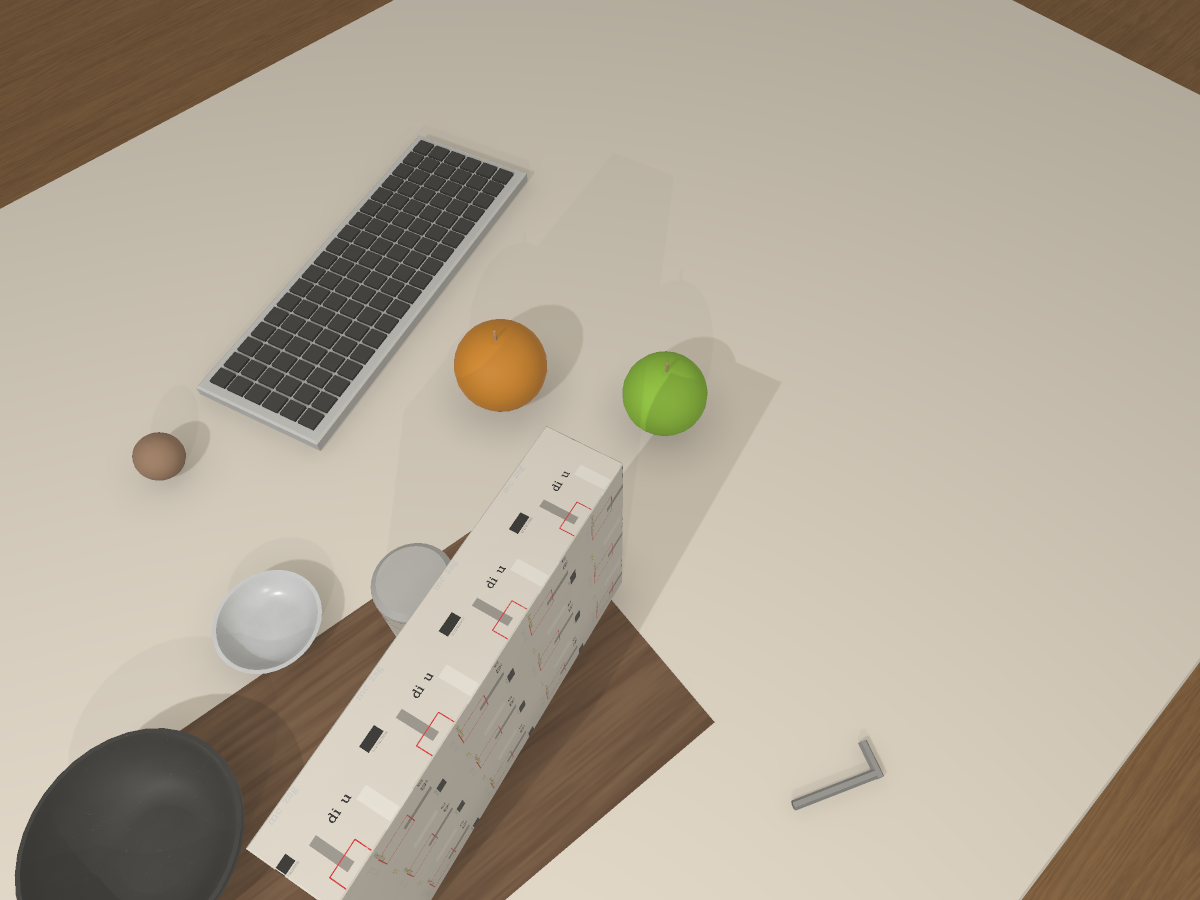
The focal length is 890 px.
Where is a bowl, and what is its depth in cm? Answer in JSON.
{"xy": [266, 622], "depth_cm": 68.0}
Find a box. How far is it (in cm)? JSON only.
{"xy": [457, 687], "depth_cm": 46.6}
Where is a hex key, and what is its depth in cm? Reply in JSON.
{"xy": [843, 784], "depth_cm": 61.2}
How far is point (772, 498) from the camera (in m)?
0.730
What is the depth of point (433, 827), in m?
0.509
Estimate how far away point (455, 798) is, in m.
0.525
